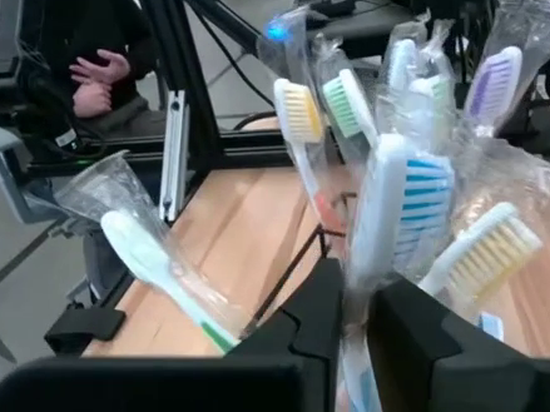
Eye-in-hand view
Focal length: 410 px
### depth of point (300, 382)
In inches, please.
Roughly 1.4 inches from the viewpoint.

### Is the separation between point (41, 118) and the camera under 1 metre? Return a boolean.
True

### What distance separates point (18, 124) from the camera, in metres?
Somewhere near 0.575 metres.

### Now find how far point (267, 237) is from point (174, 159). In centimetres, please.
About 15.5 centimetres.

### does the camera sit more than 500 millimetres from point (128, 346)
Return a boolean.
False

